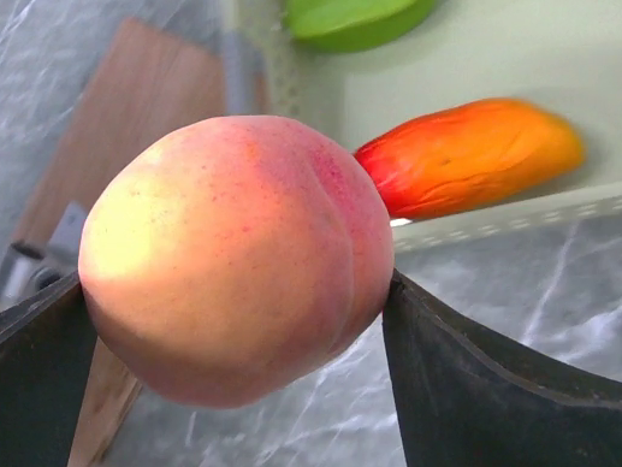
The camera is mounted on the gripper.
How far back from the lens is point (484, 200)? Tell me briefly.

Approximately 0.271 m.

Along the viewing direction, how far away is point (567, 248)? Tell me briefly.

Close to 0.284 m.

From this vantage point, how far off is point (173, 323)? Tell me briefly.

0.102 m, roughly.

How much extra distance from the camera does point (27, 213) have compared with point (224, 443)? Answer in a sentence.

Point (27, 213) is farther by 0.131 m.

